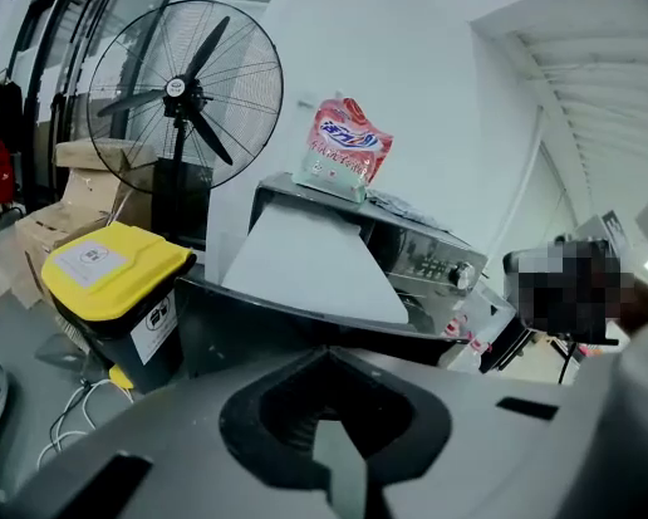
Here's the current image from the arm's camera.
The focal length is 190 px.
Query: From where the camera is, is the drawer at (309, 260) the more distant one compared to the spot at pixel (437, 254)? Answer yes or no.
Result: No.
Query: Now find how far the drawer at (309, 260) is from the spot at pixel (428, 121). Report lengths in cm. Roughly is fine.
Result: 123 centimeters.
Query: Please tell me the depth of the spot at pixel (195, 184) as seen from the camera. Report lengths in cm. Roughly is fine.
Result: 113 centimeters.
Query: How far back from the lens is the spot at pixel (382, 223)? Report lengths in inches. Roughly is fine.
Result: 13 inches.
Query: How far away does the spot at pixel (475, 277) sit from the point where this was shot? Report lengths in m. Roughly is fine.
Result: 0.43 meters.
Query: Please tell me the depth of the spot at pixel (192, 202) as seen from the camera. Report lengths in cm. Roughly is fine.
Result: 125 centimeters.
